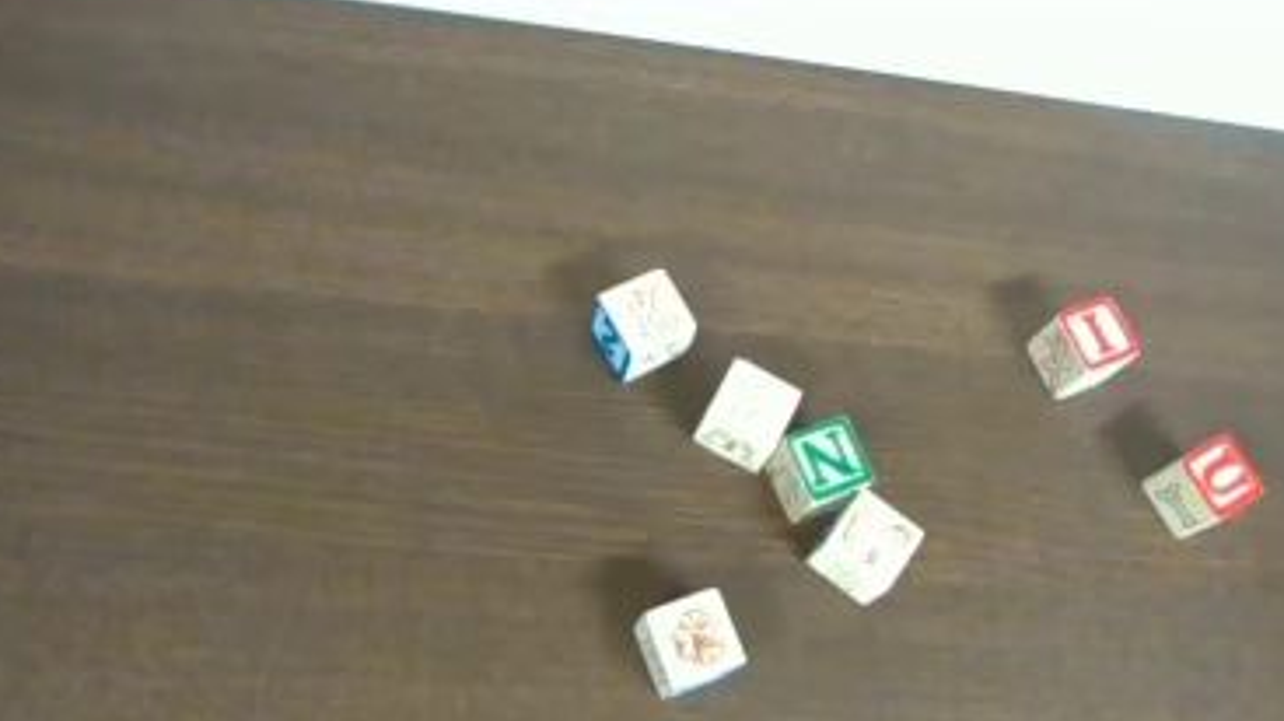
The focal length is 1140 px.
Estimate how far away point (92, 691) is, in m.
0.400
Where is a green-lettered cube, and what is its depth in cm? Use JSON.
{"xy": [816, 467], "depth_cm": 44.9}
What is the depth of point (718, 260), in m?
0.505
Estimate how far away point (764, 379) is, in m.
0.456
